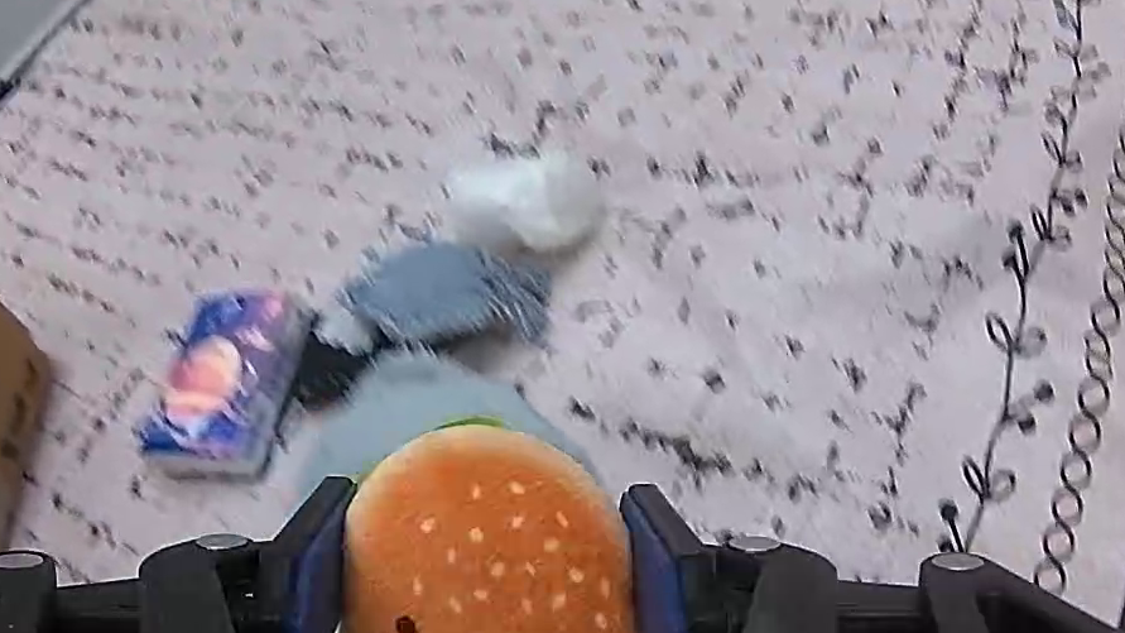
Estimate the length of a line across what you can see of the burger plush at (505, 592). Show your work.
Actual size ≈ 3.5 cm
Opposite edges: (345, 596), (630, 590)
Size in pixels = √((630 - 345)² + (596 - 590)²) = 285 px
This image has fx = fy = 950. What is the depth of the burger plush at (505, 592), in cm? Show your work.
Distance from the camera = focal length × actual size / size in pixels = 950 × 3.5 / 285 = 11.7 cm
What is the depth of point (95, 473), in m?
0.365
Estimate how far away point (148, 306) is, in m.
0.411
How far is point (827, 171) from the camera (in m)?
0.309
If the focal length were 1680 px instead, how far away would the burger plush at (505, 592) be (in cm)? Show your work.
Distance from the camera = focal length × actual size / size in pixels = 1680 × 3.5 / 285 = 20.6 cm
